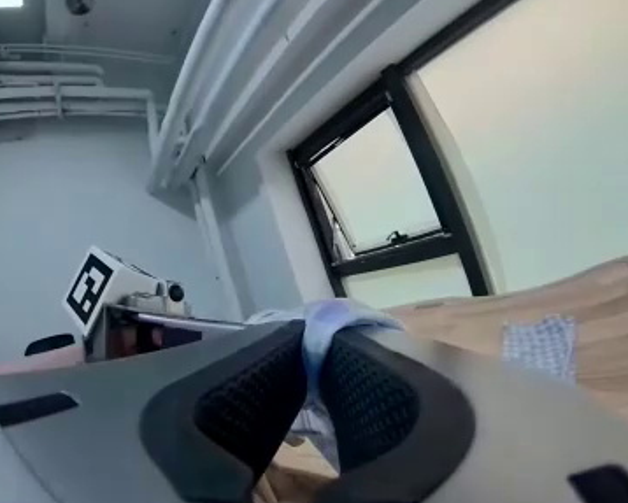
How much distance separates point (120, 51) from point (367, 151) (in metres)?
2.34

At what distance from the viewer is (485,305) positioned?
0.76m

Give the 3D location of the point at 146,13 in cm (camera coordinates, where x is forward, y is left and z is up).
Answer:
(134.3, 137.3, 180.1)

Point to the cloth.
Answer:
(323, 333)

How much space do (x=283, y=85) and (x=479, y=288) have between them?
1429mm

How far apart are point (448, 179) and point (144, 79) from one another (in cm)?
262.1

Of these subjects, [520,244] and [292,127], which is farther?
[292,127]

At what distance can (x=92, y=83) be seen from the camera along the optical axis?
143.7cm

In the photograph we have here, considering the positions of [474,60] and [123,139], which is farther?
[123,139]

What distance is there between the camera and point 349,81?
1.10m

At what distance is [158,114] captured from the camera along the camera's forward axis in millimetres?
1933

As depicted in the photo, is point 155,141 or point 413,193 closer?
point 413,193

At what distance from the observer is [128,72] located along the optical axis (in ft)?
5.75

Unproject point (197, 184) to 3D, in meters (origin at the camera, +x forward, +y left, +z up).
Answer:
(2.007, 0.955, 0.513)

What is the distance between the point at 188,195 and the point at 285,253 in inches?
49.75

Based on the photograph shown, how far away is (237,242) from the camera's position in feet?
7.05

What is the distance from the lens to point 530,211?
934 mm

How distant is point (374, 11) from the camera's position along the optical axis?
0.78 m
